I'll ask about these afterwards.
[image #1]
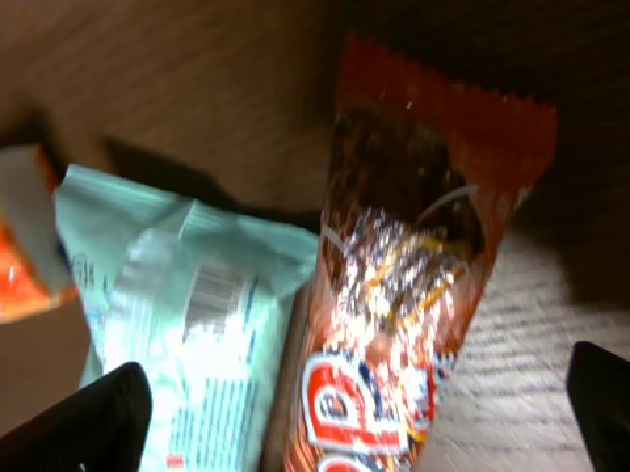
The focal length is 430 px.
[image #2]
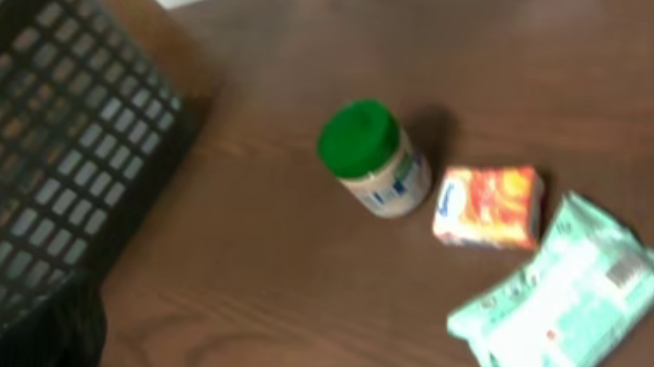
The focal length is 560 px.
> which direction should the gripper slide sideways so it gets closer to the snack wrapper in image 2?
right
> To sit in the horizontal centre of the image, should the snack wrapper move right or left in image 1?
right
